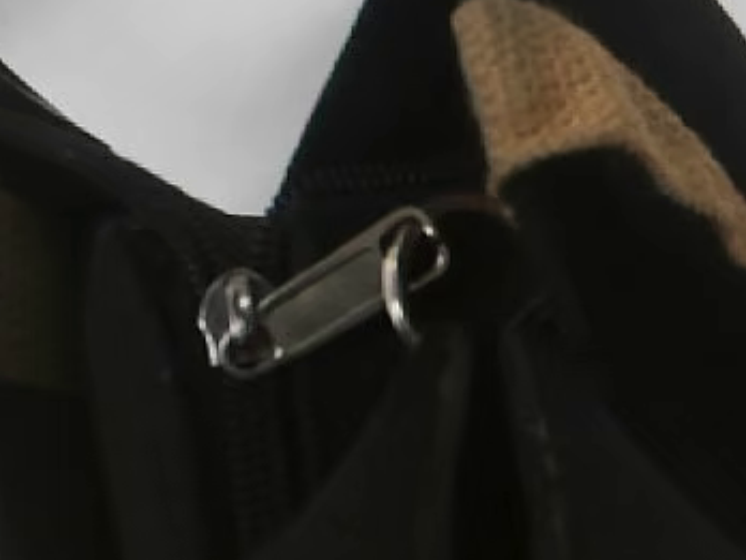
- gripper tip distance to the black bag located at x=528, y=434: 2.6 centimetres
